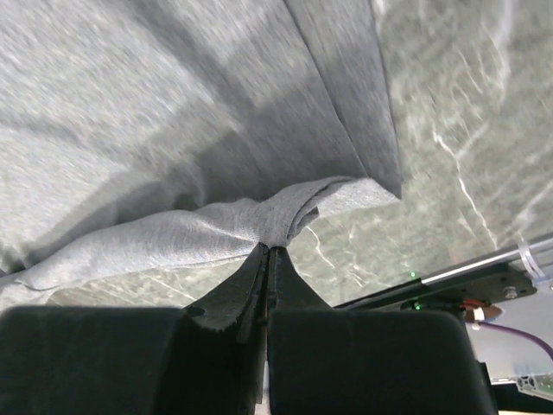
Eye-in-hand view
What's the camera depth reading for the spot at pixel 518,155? 8.2 in
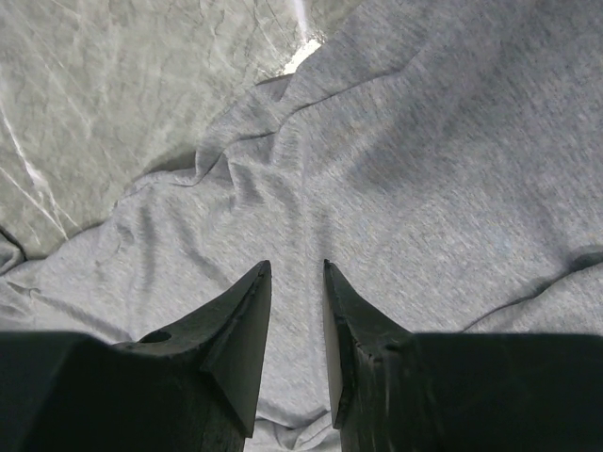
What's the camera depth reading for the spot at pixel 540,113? 5.5 in
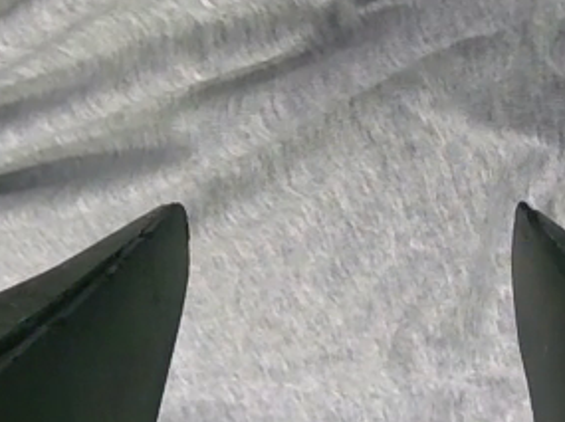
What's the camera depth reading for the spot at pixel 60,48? 7.6 in
